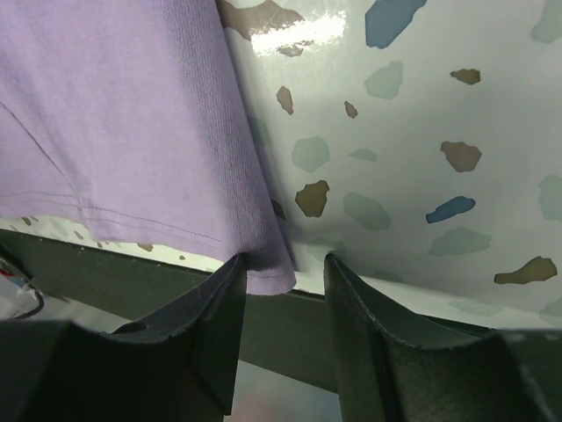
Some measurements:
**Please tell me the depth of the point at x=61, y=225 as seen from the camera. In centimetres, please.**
26.5 centimetres

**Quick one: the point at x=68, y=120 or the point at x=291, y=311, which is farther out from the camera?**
the point at x=291, y=311

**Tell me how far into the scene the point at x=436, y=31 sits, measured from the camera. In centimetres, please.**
7.3 centimetres

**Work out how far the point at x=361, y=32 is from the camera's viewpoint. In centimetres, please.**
8.0 centimetres

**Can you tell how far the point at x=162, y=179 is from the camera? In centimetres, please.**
15.2 centimetres

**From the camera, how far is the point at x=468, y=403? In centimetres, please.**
3.8 centimetres

